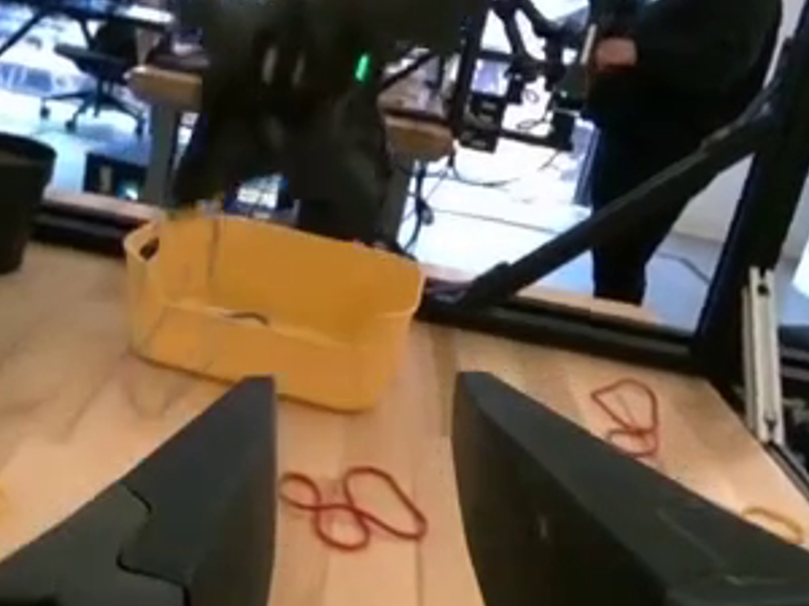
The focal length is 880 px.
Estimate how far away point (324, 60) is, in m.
0.450
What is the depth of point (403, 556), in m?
0.452
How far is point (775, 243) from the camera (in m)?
0.741
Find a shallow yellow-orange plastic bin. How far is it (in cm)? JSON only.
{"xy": [262, 297], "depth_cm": 71.3}
